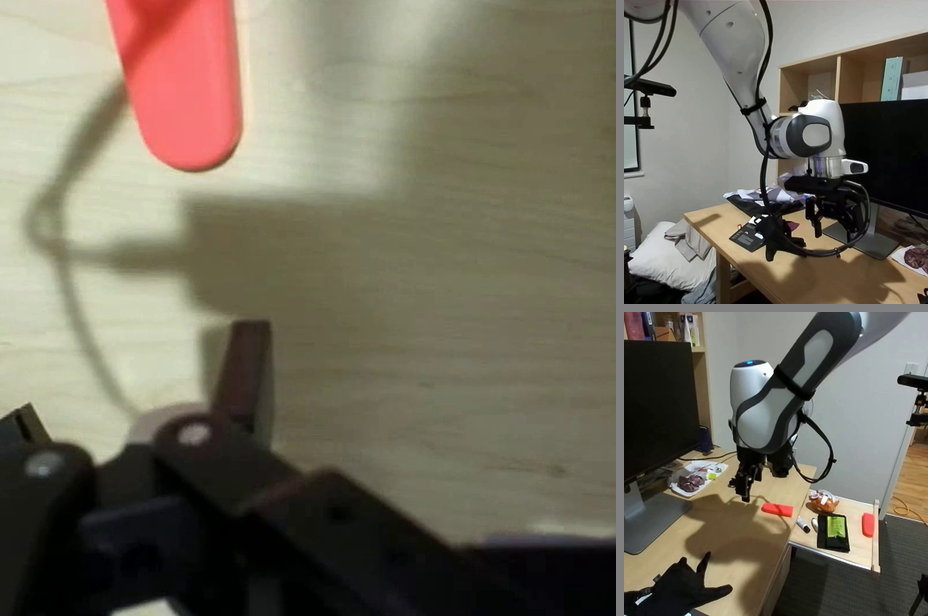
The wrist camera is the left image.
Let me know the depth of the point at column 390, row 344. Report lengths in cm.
The depth is 32.5 centimetres.

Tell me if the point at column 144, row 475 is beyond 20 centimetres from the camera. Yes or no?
No

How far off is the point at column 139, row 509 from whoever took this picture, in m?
0.113 metres or so.

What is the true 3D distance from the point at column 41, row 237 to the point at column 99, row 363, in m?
approx 0.056 metres

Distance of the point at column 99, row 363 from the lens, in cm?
Maybe 34.9 centimetres.

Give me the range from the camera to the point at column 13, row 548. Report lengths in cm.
I'd say 9.5 centimetres.

